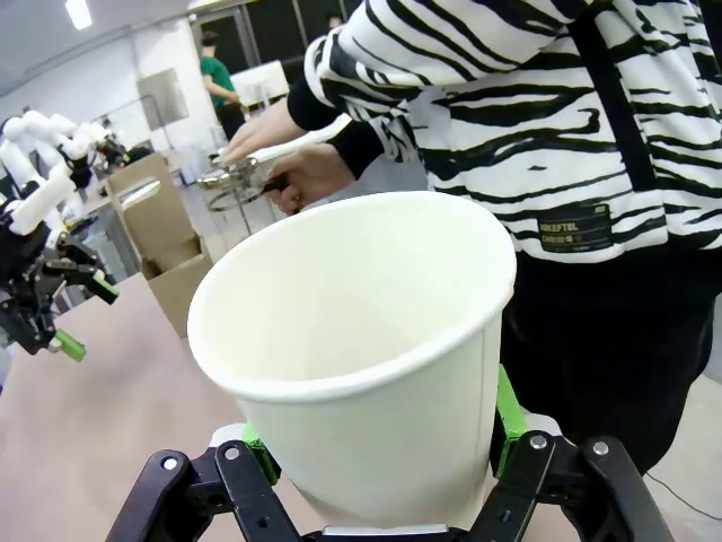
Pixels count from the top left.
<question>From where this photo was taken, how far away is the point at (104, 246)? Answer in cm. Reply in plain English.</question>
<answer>The camera is 171 cm from the point at (104, 246).</answer>
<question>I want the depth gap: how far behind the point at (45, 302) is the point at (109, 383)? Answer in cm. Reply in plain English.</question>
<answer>Depth difference is 12 cm.</answer>
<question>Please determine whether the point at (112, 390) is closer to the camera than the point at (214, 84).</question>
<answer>yep</answer>
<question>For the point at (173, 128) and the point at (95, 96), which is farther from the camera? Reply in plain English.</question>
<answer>The point at (173, 128) sits farther back.</answer>
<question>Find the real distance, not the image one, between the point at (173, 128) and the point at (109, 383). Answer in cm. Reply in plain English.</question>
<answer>606 cm</answer>
